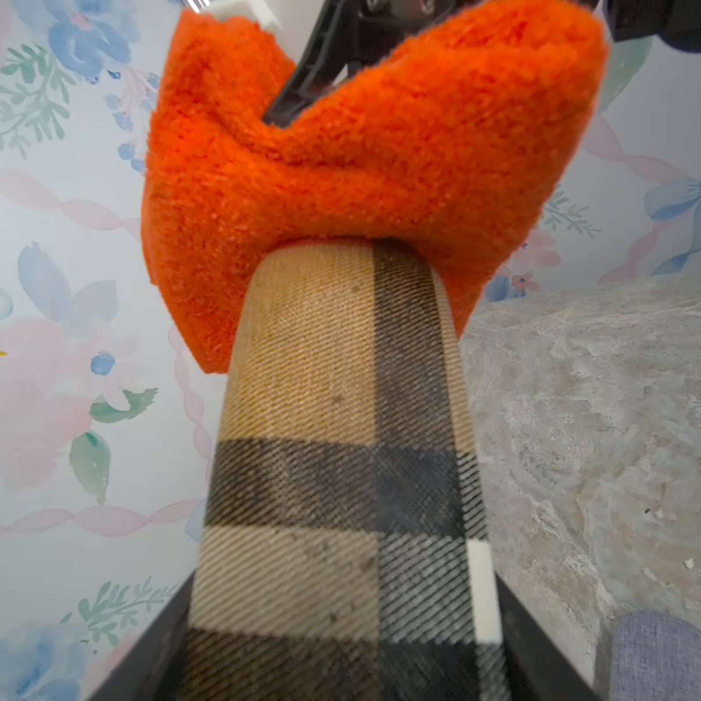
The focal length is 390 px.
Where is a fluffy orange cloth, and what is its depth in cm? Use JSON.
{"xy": [430, 154], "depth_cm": 8.9}
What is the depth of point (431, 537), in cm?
7.4
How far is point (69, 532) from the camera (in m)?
0.490
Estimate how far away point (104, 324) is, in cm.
53.8
